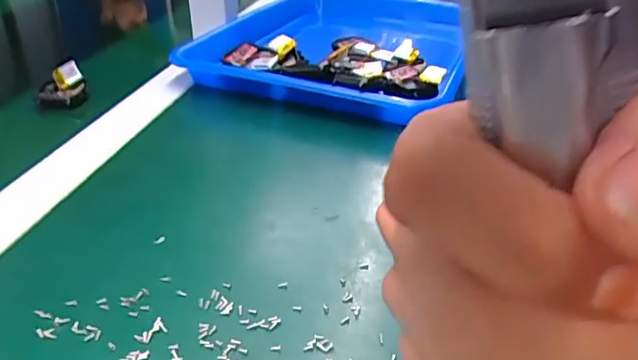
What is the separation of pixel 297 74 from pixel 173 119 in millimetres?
108

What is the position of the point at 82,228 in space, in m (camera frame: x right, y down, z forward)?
(-0.133, 0.027, 0.286)

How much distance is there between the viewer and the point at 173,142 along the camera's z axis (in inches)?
15.05

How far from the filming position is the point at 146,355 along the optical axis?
8.42 inches

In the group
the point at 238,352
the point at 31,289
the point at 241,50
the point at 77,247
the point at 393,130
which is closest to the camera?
the point at 238,352

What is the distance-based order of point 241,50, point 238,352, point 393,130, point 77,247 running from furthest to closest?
point 241,50 > point 393,130 > point 77,247 > point 238,352

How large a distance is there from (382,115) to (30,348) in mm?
279

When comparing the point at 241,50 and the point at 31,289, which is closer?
the point at 31,289

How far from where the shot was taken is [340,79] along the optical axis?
0.41 m

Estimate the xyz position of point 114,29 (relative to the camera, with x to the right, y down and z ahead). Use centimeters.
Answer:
(-87.9, -64.7, 219.0)

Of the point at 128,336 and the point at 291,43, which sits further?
the point at 291,43

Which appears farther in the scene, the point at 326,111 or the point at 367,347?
the point at 326,111

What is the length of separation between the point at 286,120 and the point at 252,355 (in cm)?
25.0

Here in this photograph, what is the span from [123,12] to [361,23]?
1.64 metres

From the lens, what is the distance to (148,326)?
22.6cm

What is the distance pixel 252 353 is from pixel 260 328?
0.01 metres

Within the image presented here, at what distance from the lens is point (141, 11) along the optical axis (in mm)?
2172

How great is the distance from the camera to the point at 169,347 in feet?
0.71

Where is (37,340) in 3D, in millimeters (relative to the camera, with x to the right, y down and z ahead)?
(-120, 68, 218)

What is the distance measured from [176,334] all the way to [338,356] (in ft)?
0.23

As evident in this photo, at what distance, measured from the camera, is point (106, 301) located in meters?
0.24

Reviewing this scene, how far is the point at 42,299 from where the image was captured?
237mm

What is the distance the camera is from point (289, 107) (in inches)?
17.25
